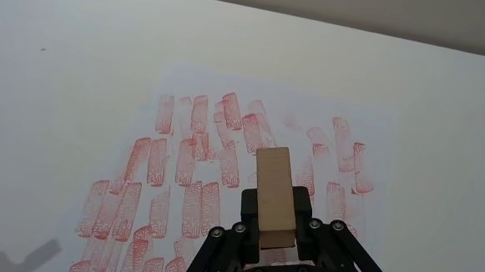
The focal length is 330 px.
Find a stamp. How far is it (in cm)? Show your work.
Location: (275, 178)
Endpoints: (272, 148), (278, 248)
Size in the image = √((278 − 272)² + (248 − 148)²) = 100 px
Real size ≈ 4.9 cm
Depth = focal length × real size / size in the image = 330 × 4.9 / 100 = 16.2 cm
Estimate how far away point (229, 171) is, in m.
0.246
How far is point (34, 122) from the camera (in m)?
0.275
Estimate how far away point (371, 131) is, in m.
0.267
